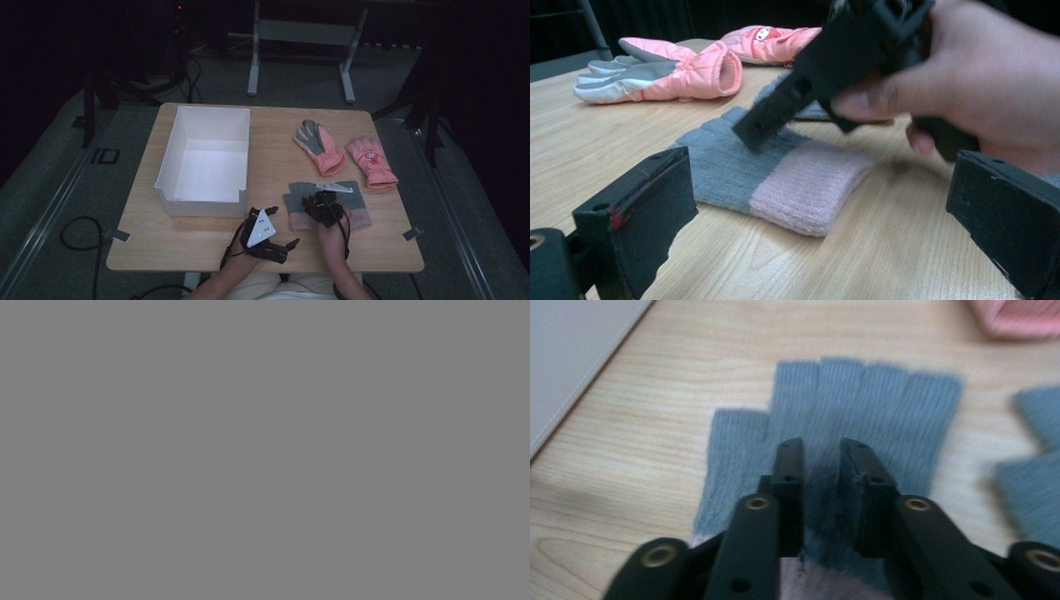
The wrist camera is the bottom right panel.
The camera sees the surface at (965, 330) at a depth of 6 inches.
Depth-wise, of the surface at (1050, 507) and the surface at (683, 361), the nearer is the surface at (1050, 507).
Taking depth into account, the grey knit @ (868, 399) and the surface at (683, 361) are 5 inches apart.
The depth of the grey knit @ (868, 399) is 4 inches.
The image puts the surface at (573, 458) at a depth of 6 inches.
